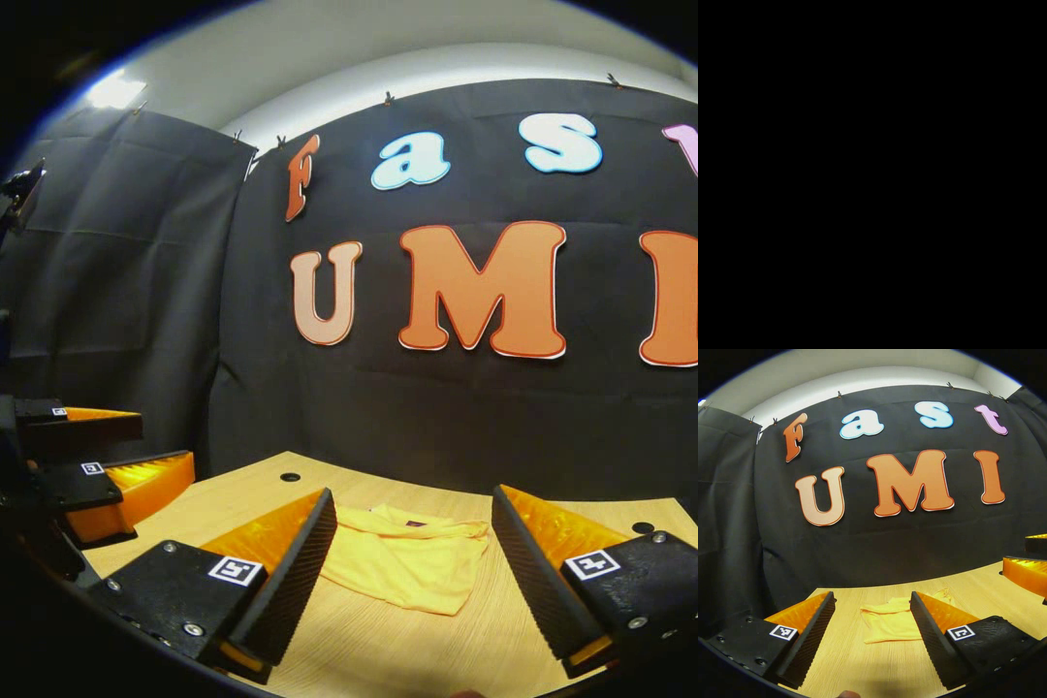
Which is closer: point [349, 337], the shirt @ [408, 570]?
The shirt @ [408, 570].
Which is closer: point [244, 307], point [500, 256]?
Point [500, 256].
Which is closer: point [650, 327], point [265, 498]?
Point [650, 327].
Which is closer: point [164, 382], point [601, 215]?
Point [601, 215].
